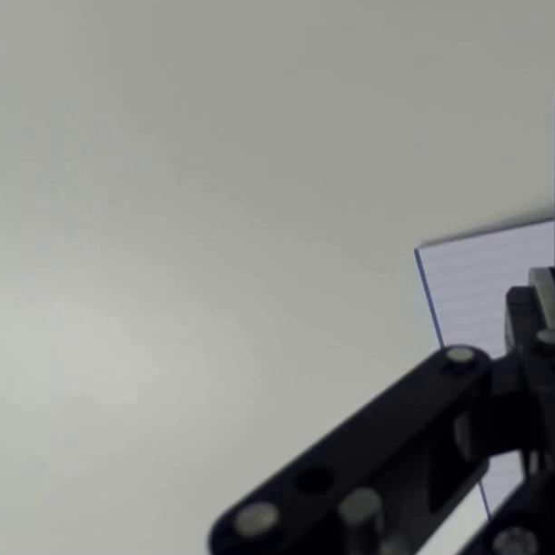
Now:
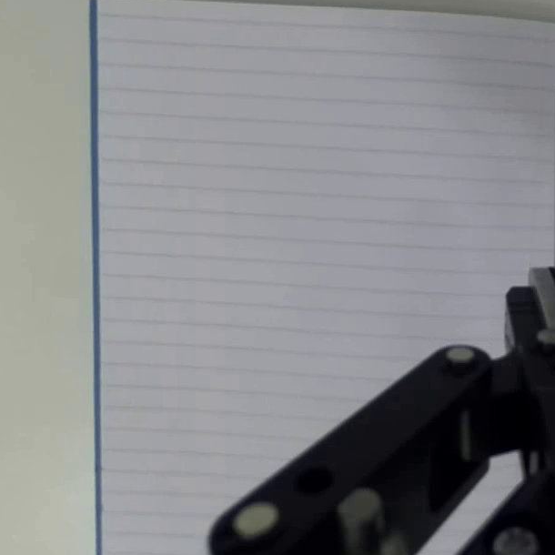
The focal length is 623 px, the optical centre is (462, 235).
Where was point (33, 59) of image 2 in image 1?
[389, 296]
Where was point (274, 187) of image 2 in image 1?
hidden
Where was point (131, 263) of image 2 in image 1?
hidden
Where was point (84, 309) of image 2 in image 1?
hidden
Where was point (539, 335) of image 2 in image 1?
on the gripper
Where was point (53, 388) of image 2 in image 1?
hidden
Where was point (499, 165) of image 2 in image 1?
out of view
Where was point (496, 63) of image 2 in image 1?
out of view
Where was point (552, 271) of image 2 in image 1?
on the gripper
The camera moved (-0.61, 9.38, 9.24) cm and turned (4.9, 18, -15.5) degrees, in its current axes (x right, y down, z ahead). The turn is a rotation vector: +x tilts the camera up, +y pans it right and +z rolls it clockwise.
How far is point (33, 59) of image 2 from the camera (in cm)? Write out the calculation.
In image 1: (389, 296)
Lens distortion: small
Without the rotation = (389, 296) rotated by (-4.9, -18, 15.5) degrees = (152, 306)
Disparity in y = 306 - 59 = 247 px
Pixels from centre = 306 - 235 = 71 px
Depth = (focal length * move down - pixels from centre * move ahead) / disparity = (623 * 9.38 - 71 * 9.24) / 247 = (5843.74 - 656.04) / 247 = 5187.7 / 247 = 21.0 cm
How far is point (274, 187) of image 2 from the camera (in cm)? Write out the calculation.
In image 1: hidden, so can't triangulate
Depth ≈ 21.8 cm
